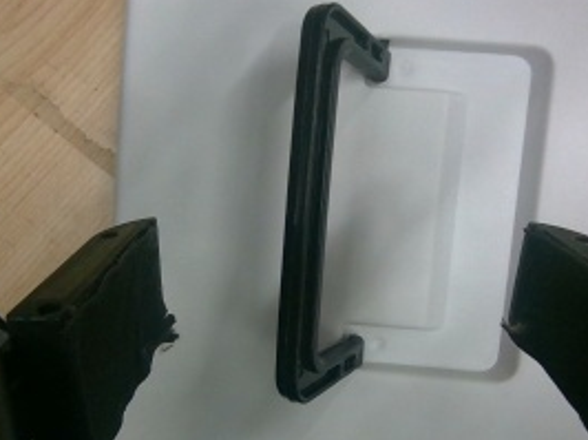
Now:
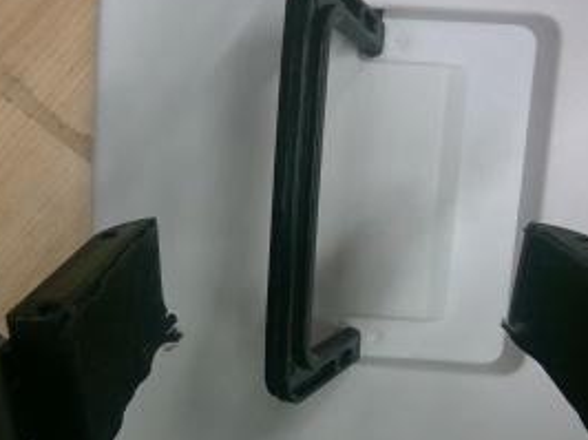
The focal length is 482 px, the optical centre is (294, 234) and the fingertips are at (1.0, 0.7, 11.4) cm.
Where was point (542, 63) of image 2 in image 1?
[537, 89]
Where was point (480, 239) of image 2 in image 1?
[478, 253]
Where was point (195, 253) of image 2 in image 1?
[209, 261]
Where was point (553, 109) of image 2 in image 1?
[547, 132]
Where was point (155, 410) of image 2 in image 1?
[167, 408]
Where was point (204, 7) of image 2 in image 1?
[224, 33]
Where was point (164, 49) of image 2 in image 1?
[186, 71]
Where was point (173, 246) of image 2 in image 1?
[189, 255]
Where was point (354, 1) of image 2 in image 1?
[363, 34]
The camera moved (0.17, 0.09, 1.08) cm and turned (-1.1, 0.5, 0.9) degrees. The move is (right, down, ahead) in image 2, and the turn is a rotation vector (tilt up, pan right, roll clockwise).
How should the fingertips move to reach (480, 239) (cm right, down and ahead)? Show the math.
In image 1: (478, 253)
Lens distortion: small
Corrected for the turn = (478, 253) rotated by (1.1, -0.5, -0.9) degrees = (473, 241)
Shift in x = 473 − 480 = -7 px, too small to triangulate
Depth ≈ 15.5 cm
Right of the camera = (x − centre x) × depth ÷ focal length = (480 − 294) × 15.5 ÷ 482 = 6.0 cm
Down from the camera = (y − centre y) × depth ÷ focal length = (239 − 234) × 15.5 ÷ 482 = 0.2 cm
Offset = (right, down, depth) − fingertips = (6.0, 0.2, 15.5) − (1.0, 0.7, 11.4) = (5.0, -0.5, 4.1) cm
Between the fingers? no
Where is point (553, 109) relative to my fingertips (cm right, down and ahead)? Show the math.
In image 1: (547, 132)
Lens distortion: small
Corrected for the turn = (547, 132) rotated by (1.1, -0.5, -0.9) degrees = (541, 119)
Shift in x = 541 − 553 = -12 px
Pixels from centre = 541 − 294 = 247 px
Depth = (focal length × move right − pixels from centre × move ahead) ÷ shift = (482 × 0.17 − 247 × 1.08) ÷ (-12) = (81.94 − 266.76) ÷ (-12) = -184.82 ÷ (-12) = 15.4 cm
Right of the camera = (x − centre x) × depth ÷ focal length = (553 − 294) × 15.4 ÷ 482 = 8.3 cm
Down from the camera = (y − centre y) × depth ÷ focal length = (109 − 234) × 15.4 ÷ 482 = -4.0 cm
Offset = (right, down, depth) − fingertips = (8.3, -4.0, 15.4) − (1.0, 0.7, 11.4) = (7.3, -4.7, 4.0) cm
Between the fingers? no
